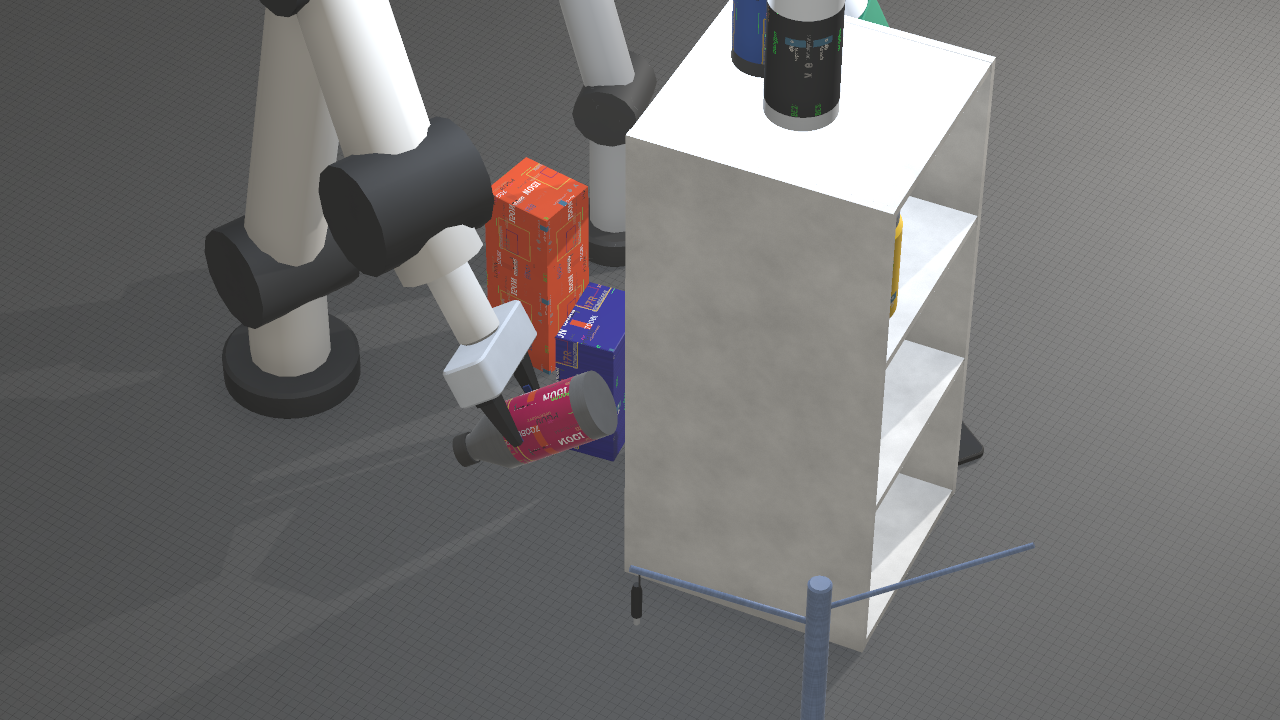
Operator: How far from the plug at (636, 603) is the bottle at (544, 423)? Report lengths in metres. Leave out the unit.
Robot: 0.23
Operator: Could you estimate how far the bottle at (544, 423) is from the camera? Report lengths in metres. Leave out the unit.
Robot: 3.07
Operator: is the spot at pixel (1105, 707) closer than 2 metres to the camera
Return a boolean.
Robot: false
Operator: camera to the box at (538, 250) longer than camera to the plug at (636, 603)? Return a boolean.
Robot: true
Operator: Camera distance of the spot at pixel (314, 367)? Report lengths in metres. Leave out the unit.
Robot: 3.46
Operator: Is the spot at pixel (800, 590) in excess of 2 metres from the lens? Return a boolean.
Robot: true
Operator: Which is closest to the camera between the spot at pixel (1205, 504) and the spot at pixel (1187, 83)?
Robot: spot at pixel (1205, 504)
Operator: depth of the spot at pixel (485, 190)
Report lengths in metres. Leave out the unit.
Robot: 3.02
